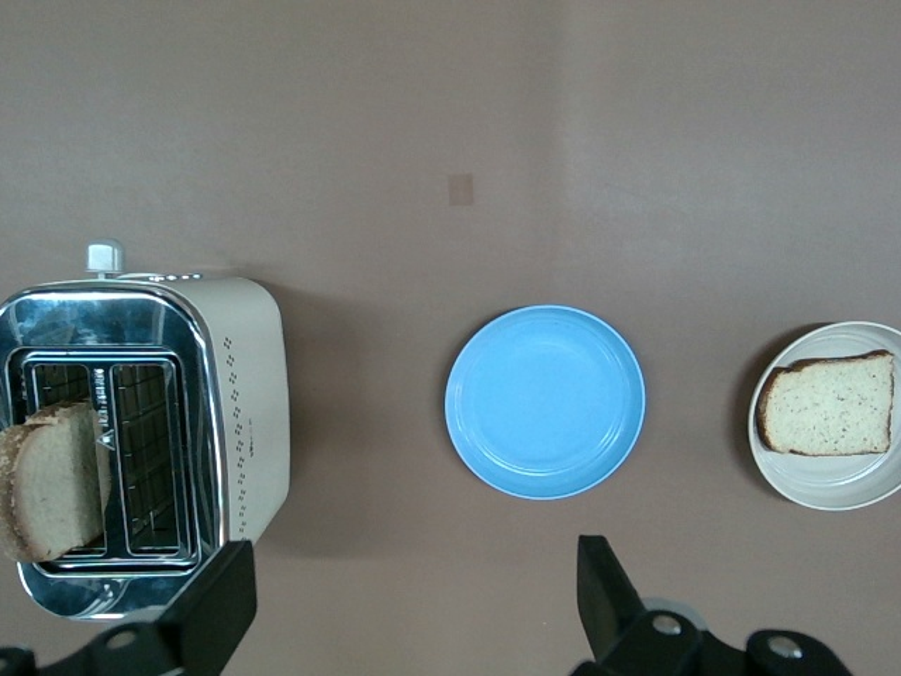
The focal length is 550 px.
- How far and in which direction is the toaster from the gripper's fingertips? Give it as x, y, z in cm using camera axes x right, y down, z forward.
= [-17.9, -5.5, 20.2]
